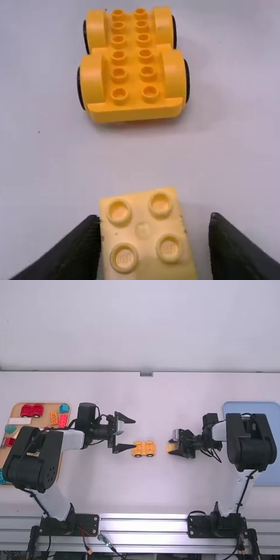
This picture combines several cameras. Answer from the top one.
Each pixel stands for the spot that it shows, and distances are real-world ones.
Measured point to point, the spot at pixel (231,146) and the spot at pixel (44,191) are 4.1 inches apart.
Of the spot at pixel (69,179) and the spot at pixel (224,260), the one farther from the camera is the spot at pixel (69,179).
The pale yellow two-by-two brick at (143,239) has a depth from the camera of 3.3 inches.
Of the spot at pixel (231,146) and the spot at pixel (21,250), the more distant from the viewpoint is the spot at pixel (231,146).
